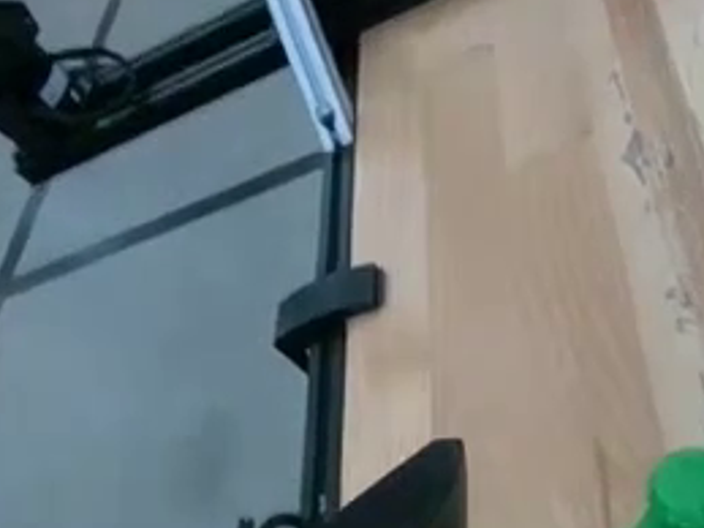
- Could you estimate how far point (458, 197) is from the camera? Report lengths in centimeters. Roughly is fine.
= 44
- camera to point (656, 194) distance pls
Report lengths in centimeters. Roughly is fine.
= 37
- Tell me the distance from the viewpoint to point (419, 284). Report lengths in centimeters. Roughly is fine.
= 42
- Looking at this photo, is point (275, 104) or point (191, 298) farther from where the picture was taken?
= point (275, 104)
